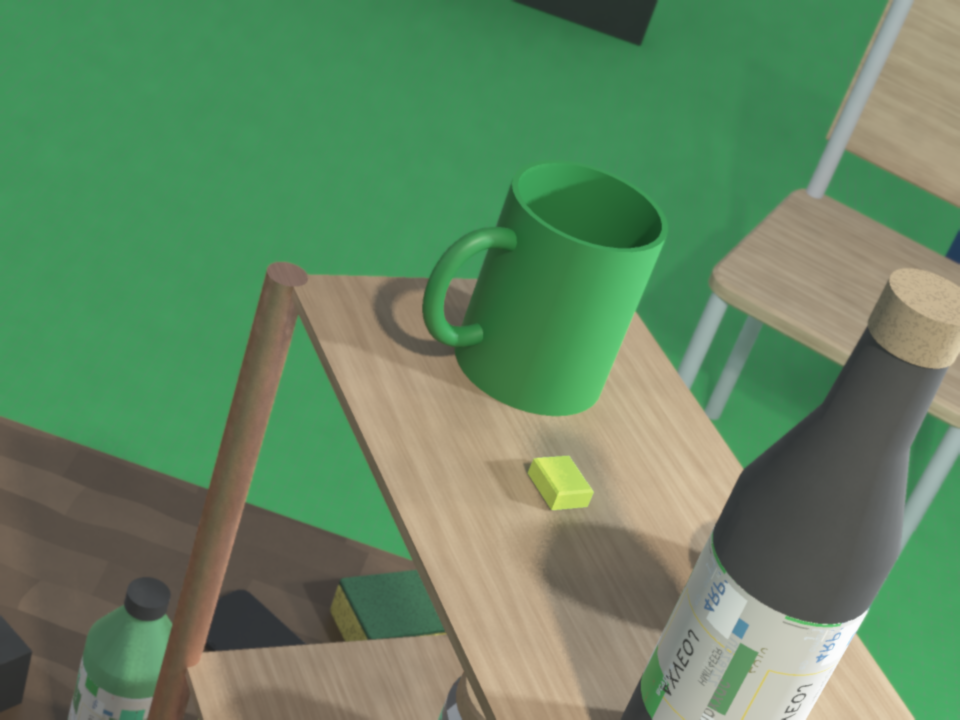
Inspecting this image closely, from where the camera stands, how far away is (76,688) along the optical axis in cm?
126.2

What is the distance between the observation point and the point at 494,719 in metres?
0.68

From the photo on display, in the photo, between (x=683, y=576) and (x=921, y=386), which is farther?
(x=683, y=576)

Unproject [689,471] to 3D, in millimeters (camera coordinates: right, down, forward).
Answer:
(100, 53, 849)

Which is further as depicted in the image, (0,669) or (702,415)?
(0,669)

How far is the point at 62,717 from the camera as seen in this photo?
4.378 feet

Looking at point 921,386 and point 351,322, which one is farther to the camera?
point 351,322

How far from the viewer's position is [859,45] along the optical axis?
470.1 cm

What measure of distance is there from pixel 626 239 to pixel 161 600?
0.51 meters

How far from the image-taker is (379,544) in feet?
8.40

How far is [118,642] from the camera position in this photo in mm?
1221

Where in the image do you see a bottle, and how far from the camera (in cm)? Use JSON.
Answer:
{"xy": [124, 656], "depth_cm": 122.0}

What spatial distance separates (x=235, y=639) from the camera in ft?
4.72

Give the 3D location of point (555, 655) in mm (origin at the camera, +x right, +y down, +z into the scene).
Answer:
(31, 120, 719)

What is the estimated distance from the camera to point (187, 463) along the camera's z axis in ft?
8.47

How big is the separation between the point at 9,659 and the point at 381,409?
0.59m

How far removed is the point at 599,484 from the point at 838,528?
0.812 ft

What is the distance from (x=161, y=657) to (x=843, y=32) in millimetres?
3865
